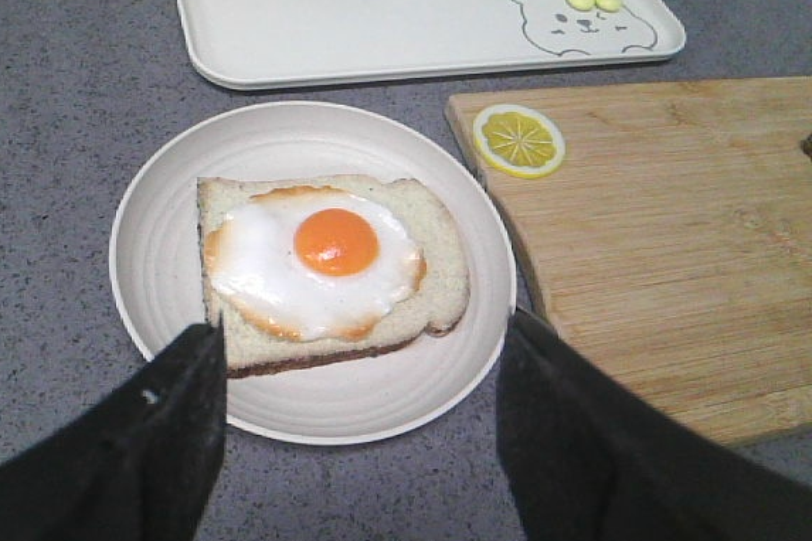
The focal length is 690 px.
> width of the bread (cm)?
13.2 cm.
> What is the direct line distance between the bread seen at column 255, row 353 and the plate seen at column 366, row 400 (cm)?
5.5 cm.
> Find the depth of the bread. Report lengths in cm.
31.1 cm.
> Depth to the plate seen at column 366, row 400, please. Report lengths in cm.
32.0 cm.
